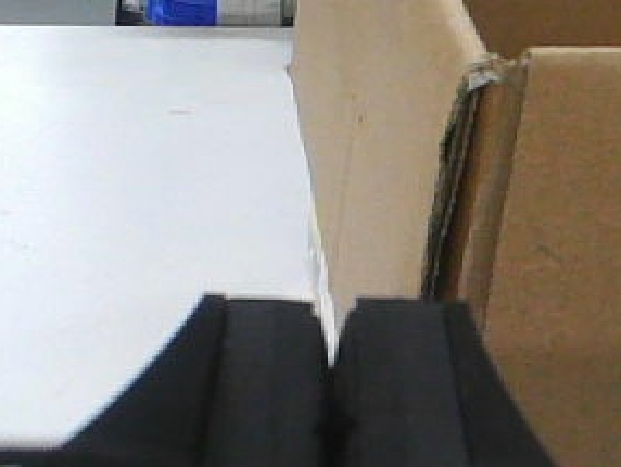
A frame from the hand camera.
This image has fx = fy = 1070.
1. Looking at this photo, what's the depth of pixel column 244, row 383? In inches, please.
3.8 in
2. Quick one: pixel column 237, row 1 or pixel column 231, row 263, which is farther out from the camera?
pixel column 237, row 1
3. Taking 6 in as the threshold, is pixel column 617, row 255 beyond it from the camera? Yes or no?
yes
4. Give the 3D distance separating pixel column 14, row 229 and pixel column 231, row 263. In inches, please.
4.7 in
5. Estimate the distance between the camera and pixel column 270, row 20. In inches, please.
31.7 in
6. Say the depth of pixel column 68, row 296. In inches, please.
21.0 in
7. Need depth of pixel column 14, row 229 from the camera. In inches, please.
22.7 in
